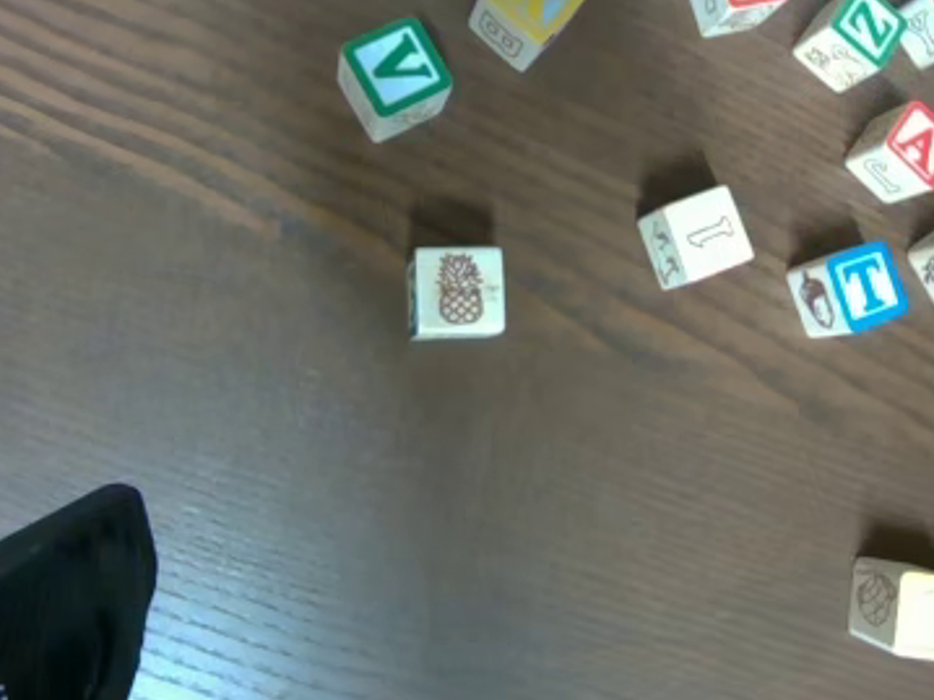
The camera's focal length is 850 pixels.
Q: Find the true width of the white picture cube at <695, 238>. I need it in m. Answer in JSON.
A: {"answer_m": 0.038}
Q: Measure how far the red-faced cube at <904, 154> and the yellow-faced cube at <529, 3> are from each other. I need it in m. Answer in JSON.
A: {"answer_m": 0.167}
